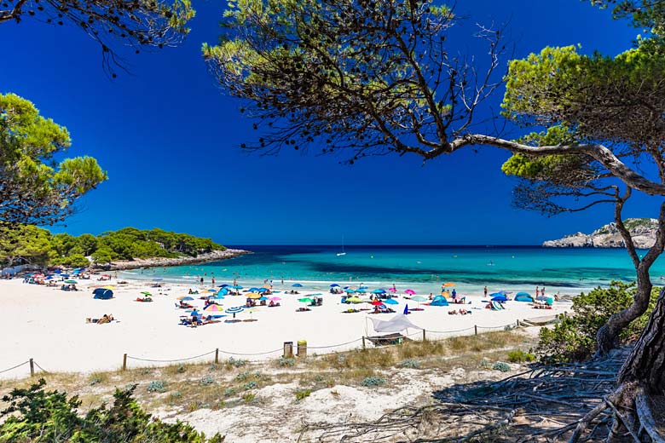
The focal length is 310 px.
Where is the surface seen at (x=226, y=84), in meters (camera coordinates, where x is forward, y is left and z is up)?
(4.50, 1.54, 1.98)

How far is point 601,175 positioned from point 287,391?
903 centimetres

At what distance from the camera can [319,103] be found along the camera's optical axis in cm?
418

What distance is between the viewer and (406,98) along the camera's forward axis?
178 inches

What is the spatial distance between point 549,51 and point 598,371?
599 cm

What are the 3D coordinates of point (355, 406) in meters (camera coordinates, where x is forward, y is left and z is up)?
(6.77, -0.49, -4.03)

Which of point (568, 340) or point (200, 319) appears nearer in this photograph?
point (568, 340)

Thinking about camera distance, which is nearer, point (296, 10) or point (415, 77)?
point (296, 10)

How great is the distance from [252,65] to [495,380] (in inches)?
349

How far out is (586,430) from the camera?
130 inches

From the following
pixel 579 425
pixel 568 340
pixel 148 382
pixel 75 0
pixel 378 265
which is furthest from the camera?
pixel 378 265

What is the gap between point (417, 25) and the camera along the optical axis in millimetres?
3629

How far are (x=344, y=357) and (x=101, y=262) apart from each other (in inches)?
2763

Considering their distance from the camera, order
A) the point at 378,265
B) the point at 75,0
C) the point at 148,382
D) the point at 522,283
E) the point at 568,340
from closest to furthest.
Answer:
the point at 75,0 → the point at 568,340 → the point at 148,382 → the point at 522,283 → the point at 378,265

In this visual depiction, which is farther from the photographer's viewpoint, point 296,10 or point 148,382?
point 148,382

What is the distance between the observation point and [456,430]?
4074 millimetres

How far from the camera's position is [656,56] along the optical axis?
5340 millimetres

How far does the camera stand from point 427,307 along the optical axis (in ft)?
91.1

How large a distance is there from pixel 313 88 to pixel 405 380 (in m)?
7.79

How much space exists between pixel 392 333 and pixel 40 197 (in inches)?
598

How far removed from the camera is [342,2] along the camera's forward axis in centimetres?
358

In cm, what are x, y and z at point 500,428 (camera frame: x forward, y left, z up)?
(353, -190, -236)

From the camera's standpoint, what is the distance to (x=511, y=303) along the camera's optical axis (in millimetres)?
29531
